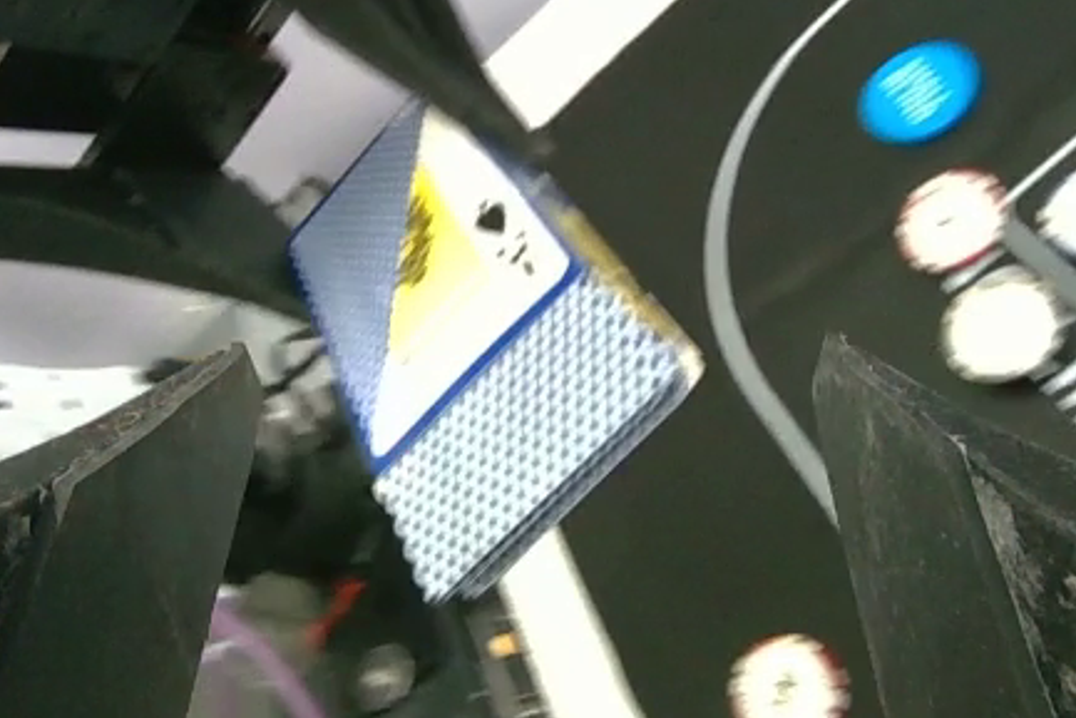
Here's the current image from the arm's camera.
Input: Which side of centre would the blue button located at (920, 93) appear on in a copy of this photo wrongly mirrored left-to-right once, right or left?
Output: left
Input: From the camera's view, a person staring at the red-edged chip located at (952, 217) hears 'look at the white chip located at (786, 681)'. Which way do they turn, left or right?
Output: left
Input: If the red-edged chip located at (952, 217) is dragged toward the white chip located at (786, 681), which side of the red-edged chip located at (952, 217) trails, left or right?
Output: right
